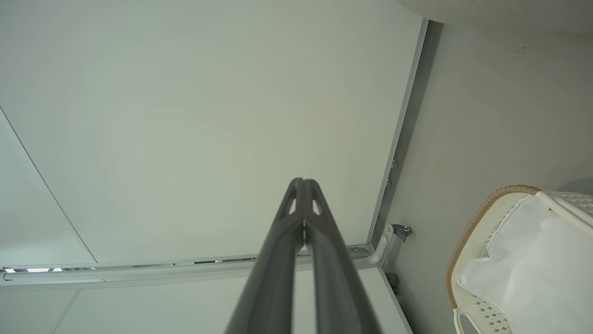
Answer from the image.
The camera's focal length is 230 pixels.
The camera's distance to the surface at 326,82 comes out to 0.662 m.
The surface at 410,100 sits 0.799 m from the camera.
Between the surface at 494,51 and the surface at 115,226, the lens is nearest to the surface at 494,51.
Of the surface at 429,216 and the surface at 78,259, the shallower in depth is the surface at 429,216.
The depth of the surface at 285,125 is 0.716 m.
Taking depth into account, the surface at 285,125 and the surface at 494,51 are 0.539 m apart.
